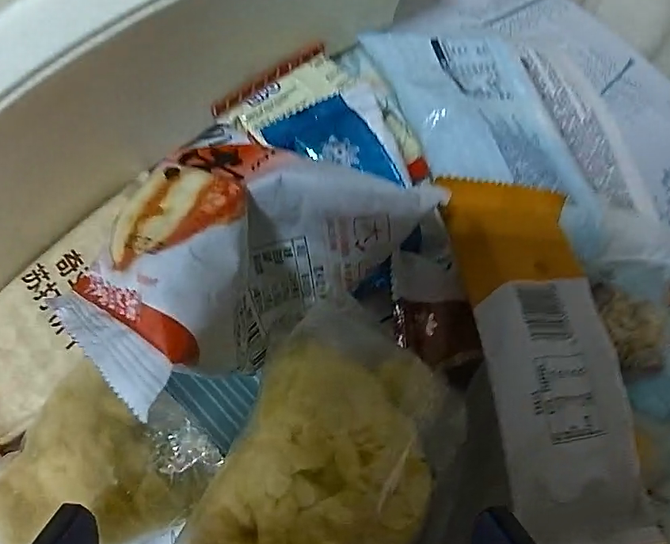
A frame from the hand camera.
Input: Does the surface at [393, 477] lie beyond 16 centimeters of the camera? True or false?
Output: False
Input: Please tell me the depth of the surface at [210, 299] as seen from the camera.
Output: 10.2 centimeters.
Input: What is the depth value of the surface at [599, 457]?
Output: 11.4 centimeters.
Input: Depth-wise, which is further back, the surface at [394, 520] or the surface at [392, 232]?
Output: The more distant is the surface at [392, 232].
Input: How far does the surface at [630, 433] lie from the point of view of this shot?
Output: 11.8 centimeters.
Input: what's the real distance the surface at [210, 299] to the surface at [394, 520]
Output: It comes to 7.2 centimeters.
